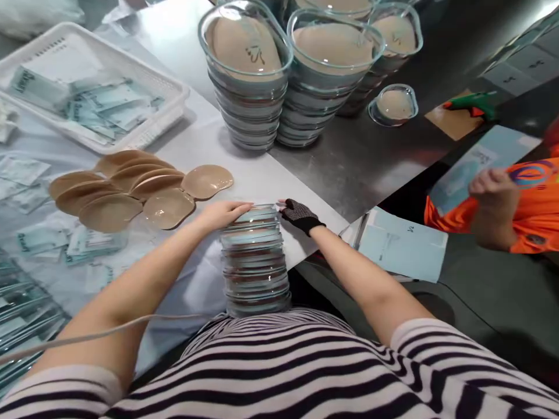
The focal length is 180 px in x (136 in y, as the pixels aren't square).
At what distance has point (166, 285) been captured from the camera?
29.4 cm

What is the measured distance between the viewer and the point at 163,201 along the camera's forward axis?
48.6cm

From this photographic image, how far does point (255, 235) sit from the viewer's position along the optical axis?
467 mm

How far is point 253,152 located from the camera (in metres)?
0.590

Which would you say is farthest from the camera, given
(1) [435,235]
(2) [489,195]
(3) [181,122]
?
(1) [435,235]

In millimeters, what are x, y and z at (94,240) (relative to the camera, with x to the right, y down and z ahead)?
(-508, 113, 483)

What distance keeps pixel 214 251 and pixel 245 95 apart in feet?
1.652

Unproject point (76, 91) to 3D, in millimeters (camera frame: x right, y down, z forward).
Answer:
(-550, -424, 459)

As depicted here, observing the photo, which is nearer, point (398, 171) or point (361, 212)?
point (361, 212)

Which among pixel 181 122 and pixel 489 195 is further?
pixel 181 122

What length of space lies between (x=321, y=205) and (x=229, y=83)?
450 millimetres

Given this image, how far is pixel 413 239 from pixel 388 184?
0.814 ft

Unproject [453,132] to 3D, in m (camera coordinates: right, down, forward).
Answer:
(0.618, -0.365, 0.675)

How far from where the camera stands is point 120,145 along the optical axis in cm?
42.4

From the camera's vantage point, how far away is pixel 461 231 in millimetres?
784

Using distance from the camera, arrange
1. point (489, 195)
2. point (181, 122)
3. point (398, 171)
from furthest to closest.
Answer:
point (398, 171) → point (181, 122) → point (489, 195)

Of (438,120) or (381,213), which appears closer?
(381,213)

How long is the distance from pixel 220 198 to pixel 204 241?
0.170 metres

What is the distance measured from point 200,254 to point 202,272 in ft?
0.243

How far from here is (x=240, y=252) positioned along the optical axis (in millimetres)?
446

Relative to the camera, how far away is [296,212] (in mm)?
453

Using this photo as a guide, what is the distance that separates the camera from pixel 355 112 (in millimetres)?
627

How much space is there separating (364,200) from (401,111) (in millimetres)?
401
